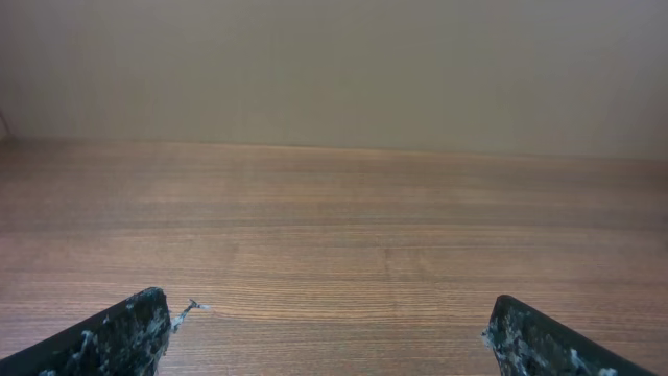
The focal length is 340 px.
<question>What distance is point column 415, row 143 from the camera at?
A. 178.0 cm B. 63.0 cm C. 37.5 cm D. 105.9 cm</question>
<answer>B</answer>
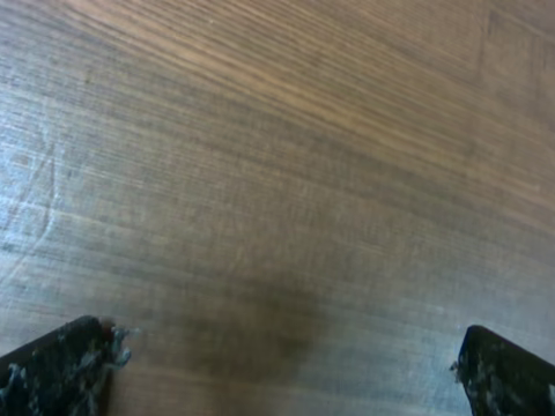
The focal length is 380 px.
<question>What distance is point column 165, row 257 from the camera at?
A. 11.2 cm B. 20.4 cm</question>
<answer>A</answer>
